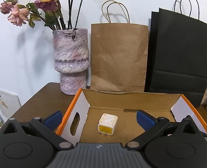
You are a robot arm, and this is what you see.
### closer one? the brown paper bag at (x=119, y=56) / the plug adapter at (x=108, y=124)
The plug adapter is in front.

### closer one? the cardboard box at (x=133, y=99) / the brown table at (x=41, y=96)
The cardboard box is in front.

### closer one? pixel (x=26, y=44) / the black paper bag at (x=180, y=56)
The black paper bag at (x=180, y=56) is in front.

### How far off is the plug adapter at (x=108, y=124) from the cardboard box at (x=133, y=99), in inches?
My estimate is 5.0 in.

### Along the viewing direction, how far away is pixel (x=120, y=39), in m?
0.383 m or so.

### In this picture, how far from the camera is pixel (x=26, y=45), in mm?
Depth: 507 mm.

